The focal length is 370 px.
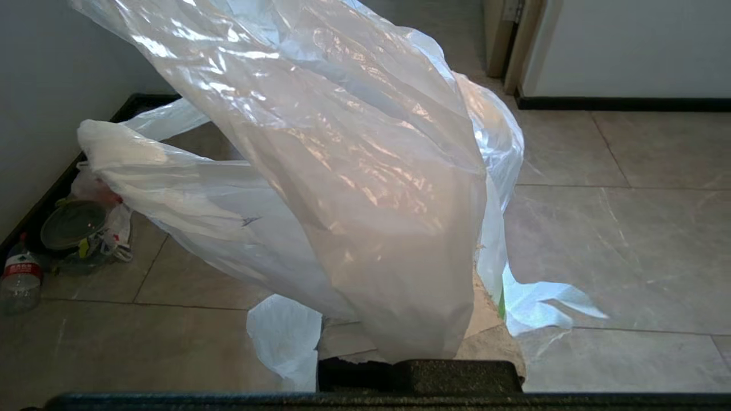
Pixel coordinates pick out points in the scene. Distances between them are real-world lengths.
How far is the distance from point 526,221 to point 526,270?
150mm

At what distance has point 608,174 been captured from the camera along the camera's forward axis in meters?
1.038

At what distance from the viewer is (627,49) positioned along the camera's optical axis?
1.093m

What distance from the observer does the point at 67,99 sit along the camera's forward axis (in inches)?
41.61

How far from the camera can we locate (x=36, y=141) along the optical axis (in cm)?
97.0

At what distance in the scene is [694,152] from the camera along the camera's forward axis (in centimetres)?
108.8

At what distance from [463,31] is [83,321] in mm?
1749

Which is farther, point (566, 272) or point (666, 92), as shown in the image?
point (666, 92)

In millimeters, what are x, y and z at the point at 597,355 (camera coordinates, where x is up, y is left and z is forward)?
(-291, -445, 711)

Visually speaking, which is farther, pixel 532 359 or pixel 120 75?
pixel 120 75

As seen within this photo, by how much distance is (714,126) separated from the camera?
3.814 ft

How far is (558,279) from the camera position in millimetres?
818

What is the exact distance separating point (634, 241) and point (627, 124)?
50.3cm

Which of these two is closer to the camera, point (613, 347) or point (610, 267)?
point (613, 347)

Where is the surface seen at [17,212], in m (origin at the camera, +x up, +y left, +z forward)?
(-0.016, 0.896, 0.928)

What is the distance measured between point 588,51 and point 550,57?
10.9cm

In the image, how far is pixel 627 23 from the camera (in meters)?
1.040

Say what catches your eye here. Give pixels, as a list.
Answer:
- bag [354, 171]
